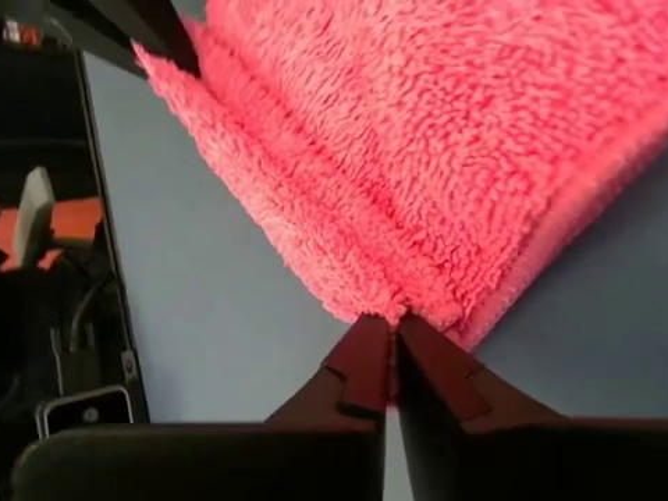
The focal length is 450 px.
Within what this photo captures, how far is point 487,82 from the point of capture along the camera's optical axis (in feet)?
0.360

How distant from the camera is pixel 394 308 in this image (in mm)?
112

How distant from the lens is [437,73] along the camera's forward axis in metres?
0.116

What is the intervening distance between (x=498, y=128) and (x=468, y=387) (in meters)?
0.069

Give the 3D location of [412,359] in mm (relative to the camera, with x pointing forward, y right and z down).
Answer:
(79, 14, 19)

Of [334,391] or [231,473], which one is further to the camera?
[334,391]

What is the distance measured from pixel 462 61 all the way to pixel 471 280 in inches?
2.16

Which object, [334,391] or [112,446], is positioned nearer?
[112,446]

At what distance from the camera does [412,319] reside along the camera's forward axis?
0.096m

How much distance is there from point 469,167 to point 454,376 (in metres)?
0.061

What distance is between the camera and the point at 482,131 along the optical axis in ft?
0.364

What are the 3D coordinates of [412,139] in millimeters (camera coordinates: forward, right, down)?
(122, 21, -30)

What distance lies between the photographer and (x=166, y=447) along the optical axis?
0.112 ft

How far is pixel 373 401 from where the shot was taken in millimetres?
62

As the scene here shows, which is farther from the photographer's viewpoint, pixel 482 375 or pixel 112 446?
pixel 482 375

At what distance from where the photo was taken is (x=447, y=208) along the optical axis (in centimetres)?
11.7
